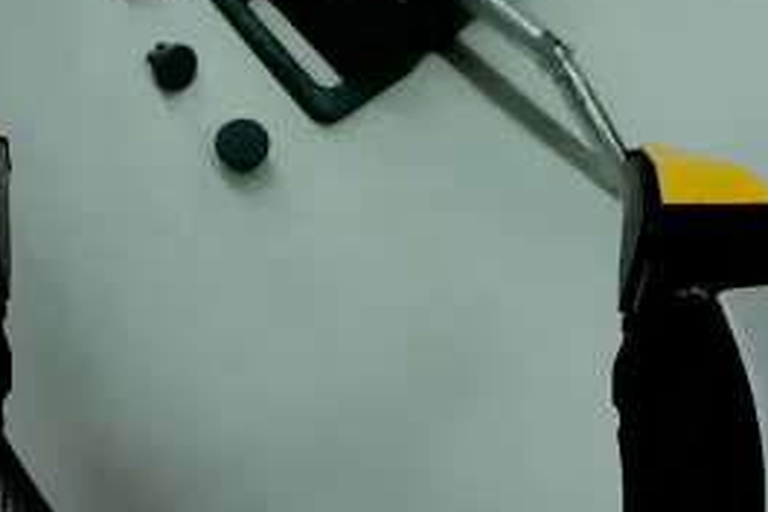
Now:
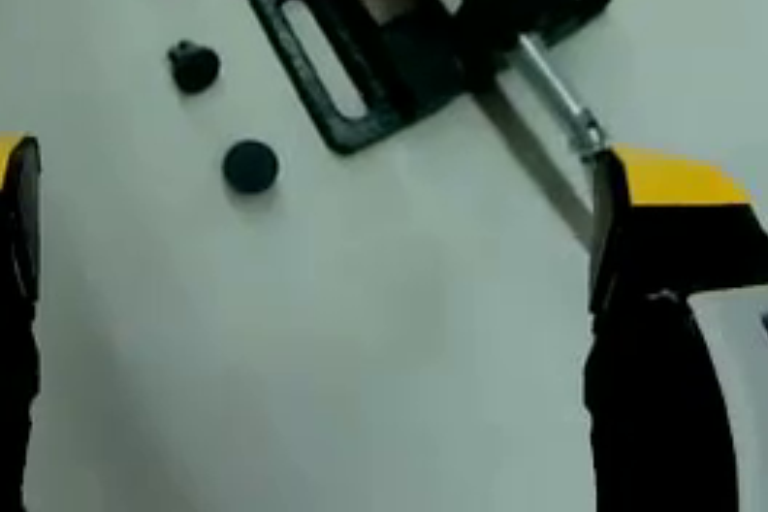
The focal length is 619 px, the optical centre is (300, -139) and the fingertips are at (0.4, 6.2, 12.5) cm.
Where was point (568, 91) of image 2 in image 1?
[528, 21]
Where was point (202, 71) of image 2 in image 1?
[180, 68]
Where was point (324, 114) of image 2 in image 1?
[302, 88]
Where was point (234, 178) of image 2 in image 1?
[226, 158]
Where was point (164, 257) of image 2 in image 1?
[167, 247]
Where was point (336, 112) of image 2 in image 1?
[313, 84]
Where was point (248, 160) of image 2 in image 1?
[238, 138]
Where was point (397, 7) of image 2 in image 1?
out of view
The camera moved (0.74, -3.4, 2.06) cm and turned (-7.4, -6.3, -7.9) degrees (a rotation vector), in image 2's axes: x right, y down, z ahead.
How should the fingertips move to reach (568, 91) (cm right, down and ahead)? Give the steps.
In image 1: (528, 21)
Lens distortion: too large to triangulate
Estimated depth ≈ 18.2 cm
Right of the camera ≈ 8.9 cm
Down from the camera ≈ 7.6 cm
From the fingertips = (right, down, depth) - fingertips = (8.9, 7.6, 18.2) - (0.4, 6.2, 12.5) = (8.5, 1.4, 5.7) cm
Would the fingertips close on that exact spot? no
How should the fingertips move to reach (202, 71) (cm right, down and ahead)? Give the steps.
In image 1: (180, 68)
Lens distortion: small
Corrected for the turn = (180, 68) rotated by (7.4, 6.3, 7.9) degrees = (231, -33)
Parallax in y = -33 - 71 = -104 px
Pixels from centre = -33 - (-139) = 106 px
Depth = (focal length × move down - pixels from centre × move ahead) / parallax = (619 × (-3.4) - 106 × 2.06) / (-104) = (-2104.6 - 218.36) / (-104) = -2322.96 / (-104) = 22.3 cm
Right of the camera ≈ -3.7 cm
Down from the camera ≈ 7.9 cm
From the fingertips = (right, down, depth) - fingertips = (-3.7, 7.9, 22.3) - (0.4, 6.2, 12.5) = (-4.1, 1.7, 9.8) cm
Would the fingertips close on that exact spot? no
